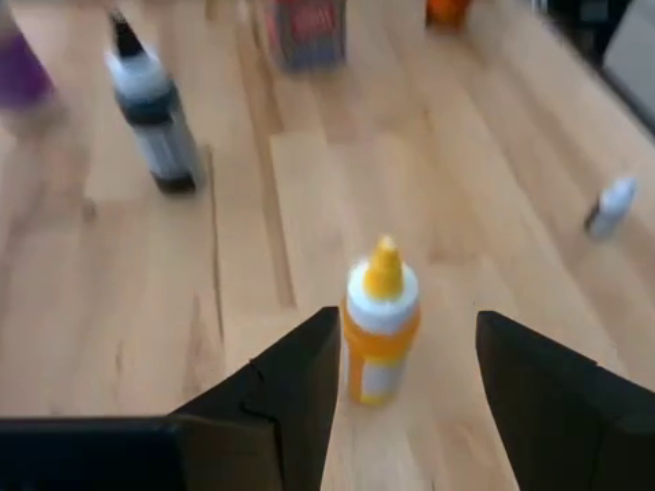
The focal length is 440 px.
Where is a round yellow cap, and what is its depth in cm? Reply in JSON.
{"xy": [382, 280], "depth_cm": 15.6}
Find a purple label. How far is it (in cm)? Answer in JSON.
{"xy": [3, 68], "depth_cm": 30.1}
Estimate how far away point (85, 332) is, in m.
0.25
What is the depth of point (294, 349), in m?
0.08
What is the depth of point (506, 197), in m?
0.33
